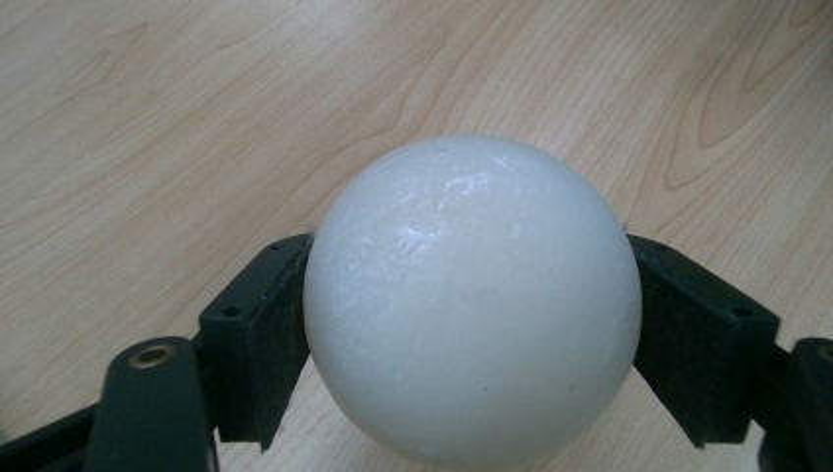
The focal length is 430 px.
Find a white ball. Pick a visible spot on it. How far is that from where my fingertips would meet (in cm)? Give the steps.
Where the fingertips would meet: pixel (453, 264), depth ≈ 11.4 cm
White ball: pixel (472, 299), depth ≈ 6.8 cm
Ahead = object depth - fingertip depth = 6.8 - 11.4 = -4.6 cm
Right of the fingertips ≈ -0.1 cm
Down from the fingertips ≈ 0.3 cm
Straight-line distance = sqrt(ahead^2 + right^2 + down^2) = sqrt((-4.6)^2 + (-0.1)^2 + 0.3^2) = 4.6 cm
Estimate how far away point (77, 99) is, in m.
0.224
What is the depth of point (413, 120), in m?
0.205
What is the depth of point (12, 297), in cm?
18.6
